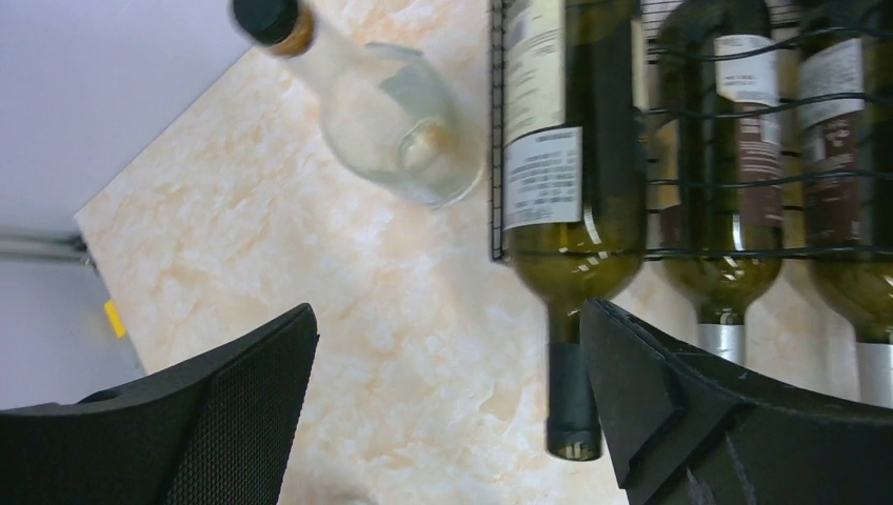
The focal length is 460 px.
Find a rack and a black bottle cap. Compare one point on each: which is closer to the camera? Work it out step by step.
Rack: at (782, 44), depth ≈ 30.3 cm
Black bottle cap: at (572, 423), depth ≈ 22.8 cm
Compare the depths: 22.8 < 30.3
Answer: black bottle cap
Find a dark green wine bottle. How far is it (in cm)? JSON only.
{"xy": [845, 58], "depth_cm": 28.0}
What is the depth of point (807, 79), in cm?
30.1
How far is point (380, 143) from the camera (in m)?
0.280
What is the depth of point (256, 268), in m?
0.476
